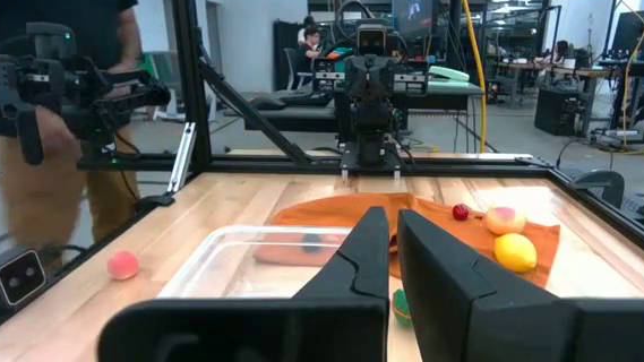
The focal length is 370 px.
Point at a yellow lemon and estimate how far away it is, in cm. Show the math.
Position in the image: (516, 255)
Endpoints: (495, 252), (535, 252)
Size in pixels = 535 - 495 = 40 px
Actual size ≈ 4.4 cm
Depth = focal length · actual size / size in pixels = 370 · 4.4 / 40 = 40.7 cm
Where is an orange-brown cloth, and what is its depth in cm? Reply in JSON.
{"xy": [337, 210], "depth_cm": 56.2}
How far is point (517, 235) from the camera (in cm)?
44.3
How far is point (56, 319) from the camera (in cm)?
35.8
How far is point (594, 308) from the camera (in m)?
0.036
